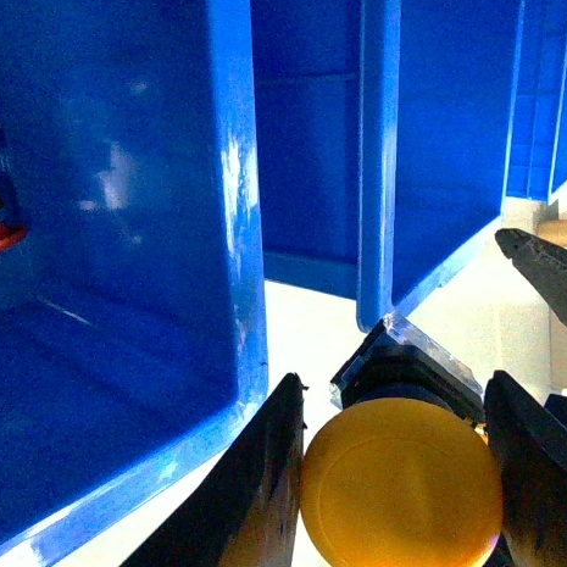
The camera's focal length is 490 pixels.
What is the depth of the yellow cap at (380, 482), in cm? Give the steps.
Physical span: about 3.5 cm
Edge pixels: (301, 482), (500, 482)
Apparent span = 500 - 301 = 199 px
Distance = focal length * physical span / apparent span = 490 * 3.5 / 199 = 8.6 cm
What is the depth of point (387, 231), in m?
0.274
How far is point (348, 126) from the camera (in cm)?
26.4
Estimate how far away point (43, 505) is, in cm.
14.4
